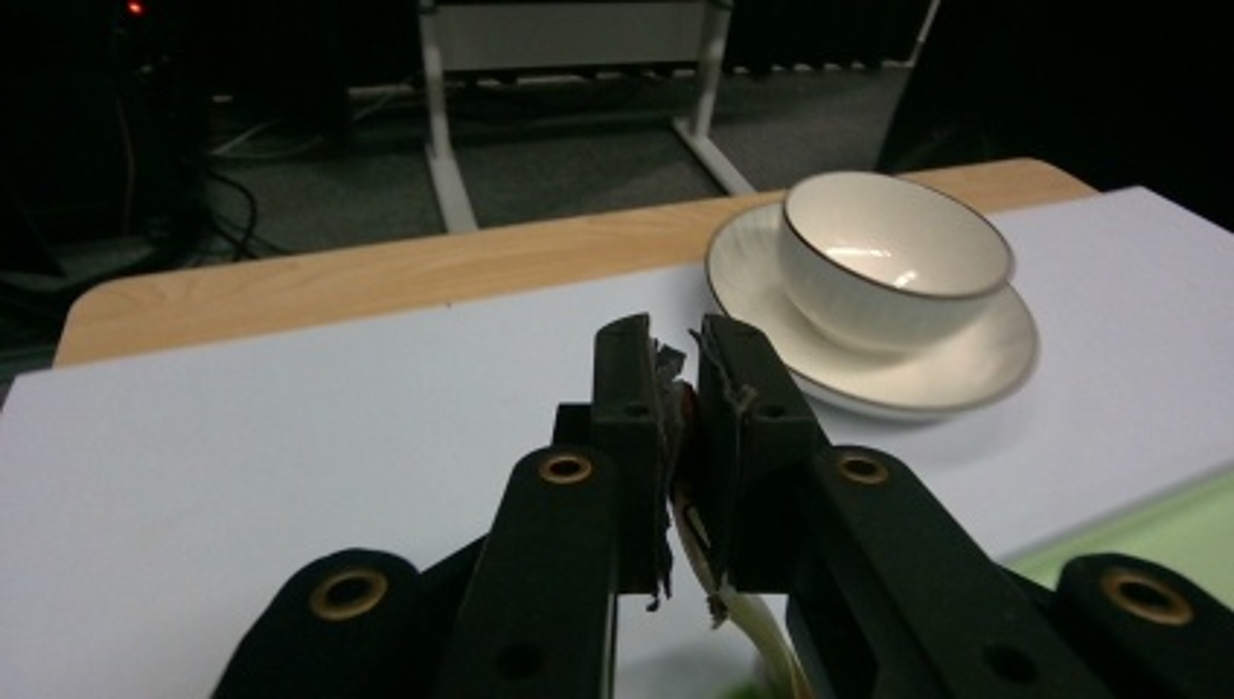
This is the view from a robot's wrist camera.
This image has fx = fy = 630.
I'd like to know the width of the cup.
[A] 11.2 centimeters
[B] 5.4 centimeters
A
